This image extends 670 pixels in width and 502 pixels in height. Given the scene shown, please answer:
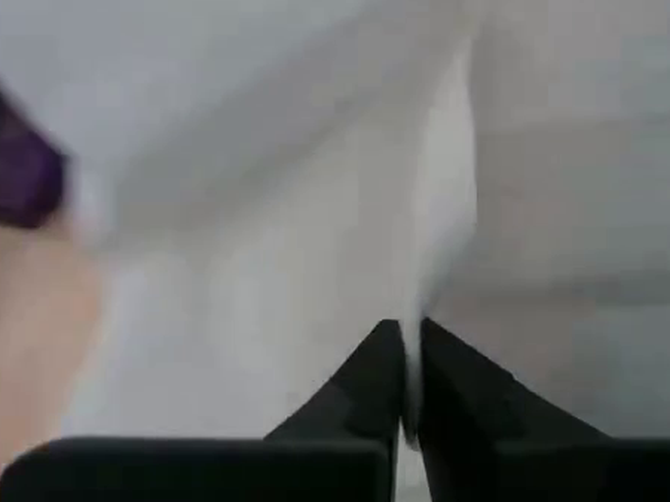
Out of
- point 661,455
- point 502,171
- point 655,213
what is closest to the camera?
point 661,455

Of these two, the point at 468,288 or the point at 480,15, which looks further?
the point at 480,15

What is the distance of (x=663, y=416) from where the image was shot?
101 mm

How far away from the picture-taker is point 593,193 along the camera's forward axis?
0.120 m

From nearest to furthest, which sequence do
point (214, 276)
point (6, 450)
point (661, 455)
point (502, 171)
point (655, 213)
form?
point (661, 455) < point (655, 213) < point (502, 171) < point (214, 276) < point (6, 450)

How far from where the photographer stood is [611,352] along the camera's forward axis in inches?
4.29

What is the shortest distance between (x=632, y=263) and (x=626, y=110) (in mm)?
41

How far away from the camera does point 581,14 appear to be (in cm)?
13.2

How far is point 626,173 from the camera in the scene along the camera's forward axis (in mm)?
117

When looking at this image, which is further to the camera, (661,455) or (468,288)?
(468,288)

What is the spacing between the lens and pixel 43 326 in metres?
0.231

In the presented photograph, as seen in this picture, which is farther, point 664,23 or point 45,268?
point 45,268

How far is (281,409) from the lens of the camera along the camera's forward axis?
0.497 ft

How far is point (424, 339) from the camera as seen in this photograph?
3.61 inches

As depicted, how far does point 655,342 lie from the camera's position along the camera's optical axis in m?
0.105

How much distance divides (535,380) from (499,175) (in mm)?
55

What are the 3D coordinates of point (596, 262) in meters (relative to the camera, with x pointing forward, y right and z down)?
(0.115, 0.065, 0.003)

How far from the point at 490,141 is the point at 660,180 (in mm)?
44

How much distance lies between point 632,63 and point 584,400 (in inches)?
3.46

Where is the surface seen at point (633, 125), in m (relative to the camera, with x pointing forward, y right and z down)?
(0.118, 0.076, -0.032)

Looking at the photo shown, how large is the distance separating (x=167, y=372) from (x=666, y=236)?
164 millimetres

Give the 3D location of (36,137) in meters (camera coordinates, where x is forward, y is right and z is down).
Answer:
(0.231, -0.139, -0.053)

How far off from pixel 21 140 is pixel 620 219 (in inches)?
9.54
